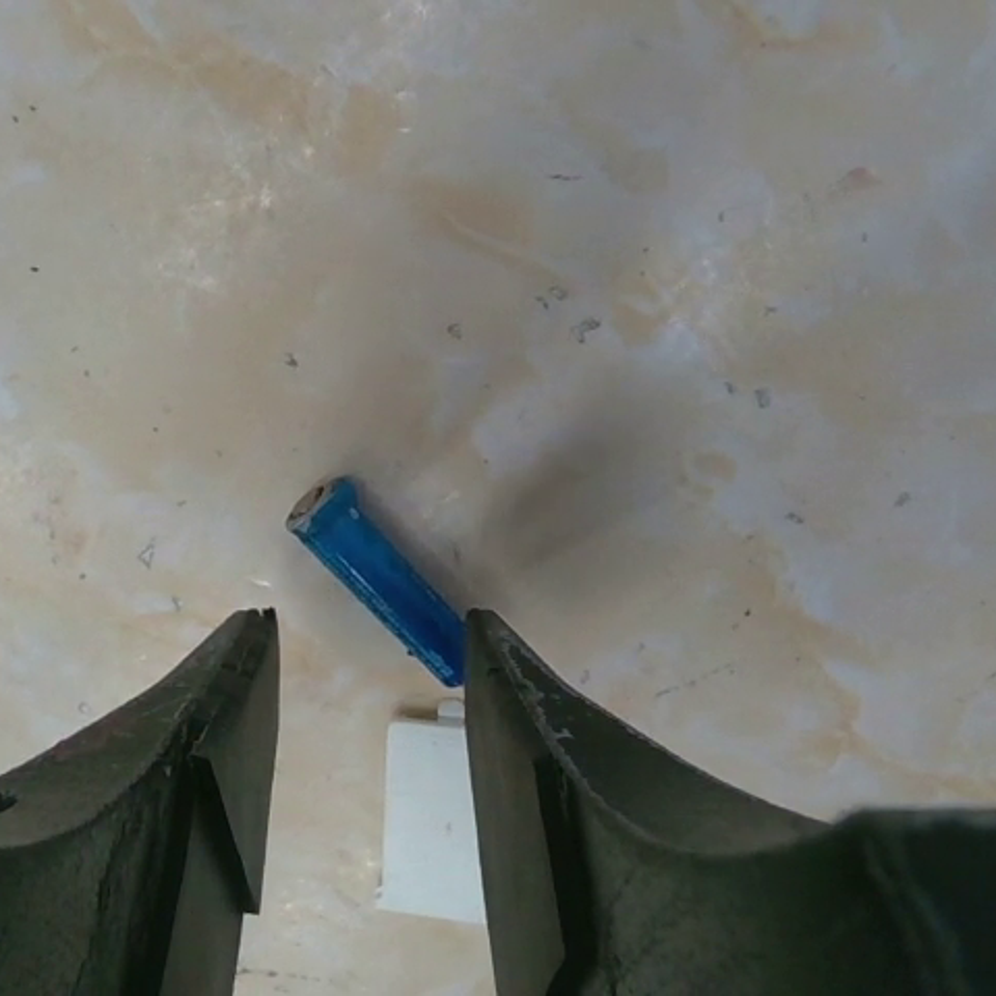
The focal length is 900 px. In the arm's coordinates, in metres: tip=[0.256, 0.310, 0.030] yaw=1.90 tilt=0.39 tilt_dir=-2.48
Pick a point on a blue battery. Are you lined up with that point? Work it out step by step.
Blue battery: at (330, 523)
Going straight down, the gripper lands at: (370, 604)
Offset right in the image ≈ -0.007 m
Offset up in the image ≈ 0.015 m
Image right, in the arm's axes = (cos(yaw), sin(yaw)) = (cos(1.90), sin(1.90)) = (-0.323, 0.946)
Image up, in the arm's axes = (-sin(yaw), cos(yaw)) = (-0.946, -0.323)
Move = offset right × image right + offset up × image up = -0.007 × (-0.323, 0.946) + 0.015 × (-0.946, -0.323) = (-0.012, -0.011) m
Goal = tip + move = (0.256, 0.310) + (-0.012, -0.011) = (0.244, 0.299) m
Distance to move = √((-0.012)² + (-0.011)²) = 0.016 m
Lined up (within 0.02 m)? 0.016 < 0.02, so yes
